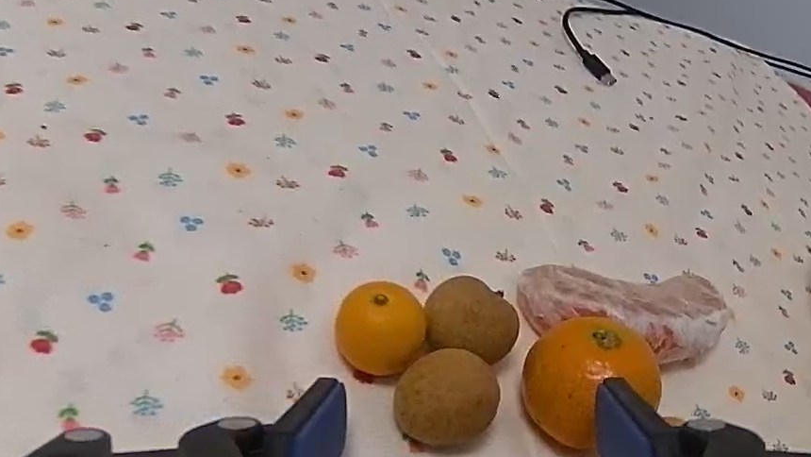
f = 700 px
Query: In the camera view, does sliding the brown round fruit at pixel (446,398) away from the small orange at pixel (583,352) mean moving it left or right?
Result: Left.
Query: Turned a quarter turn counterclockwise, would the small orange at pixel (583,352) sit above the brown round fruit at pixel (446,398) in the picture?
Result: Yes.
